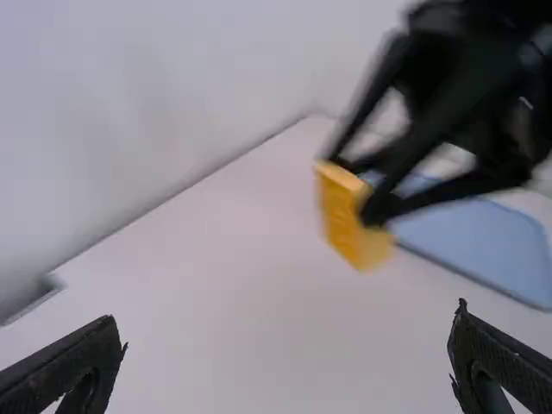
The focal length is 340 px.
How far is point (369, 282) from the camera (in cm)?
46.4
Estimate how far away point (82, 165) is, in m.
0.388
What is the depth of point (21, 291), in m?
0.376
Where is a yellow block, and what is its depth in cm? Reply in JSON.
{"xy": [365, 246], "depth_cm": 15.5}
